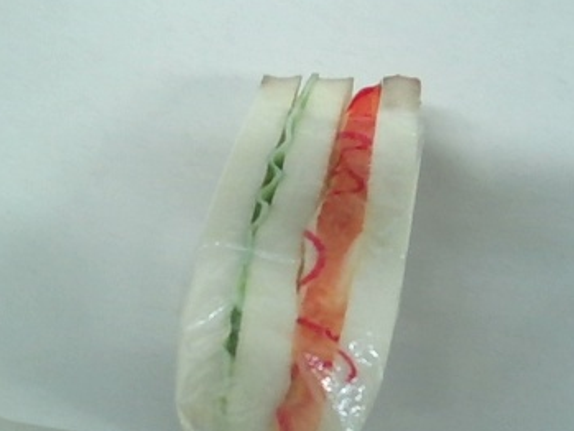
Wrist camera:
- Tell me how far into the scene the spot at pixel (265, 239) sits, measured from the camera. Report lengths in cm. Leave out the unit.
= 13.9
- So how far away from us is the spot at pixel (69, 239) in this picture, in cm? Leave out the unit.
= 25.5
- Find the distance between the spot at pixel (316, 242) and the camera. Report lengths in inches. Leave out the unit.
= 5.4
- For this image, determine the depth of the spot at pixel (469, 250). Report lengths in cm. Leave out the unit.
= 24.1
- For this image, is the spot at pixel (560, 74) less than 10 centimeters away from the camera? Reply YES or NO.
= NO
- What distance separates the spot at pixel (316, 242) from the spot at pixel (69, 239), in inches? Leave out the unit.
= 5.9
